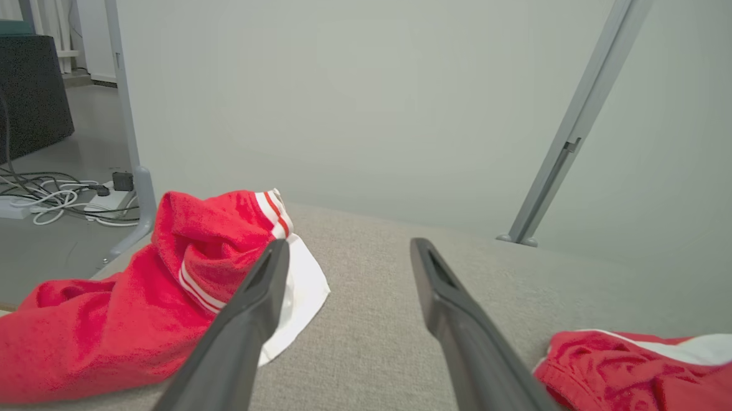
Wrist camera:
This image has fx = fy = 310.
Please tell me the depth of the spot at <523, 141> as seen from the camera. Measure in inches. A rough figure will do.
Around 27 inches
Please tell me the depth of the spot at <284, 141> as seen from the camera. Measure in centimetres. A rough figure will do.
Around 73 centimetres
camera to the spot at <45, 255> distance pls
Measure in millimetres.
Around 739 millimetres
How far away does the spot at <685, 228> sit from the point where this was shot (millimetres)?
Around 749 millimetres
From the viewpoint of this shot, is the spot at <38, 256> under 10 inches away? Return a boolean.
False
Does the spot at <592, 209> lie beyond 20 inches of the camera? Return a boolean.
True
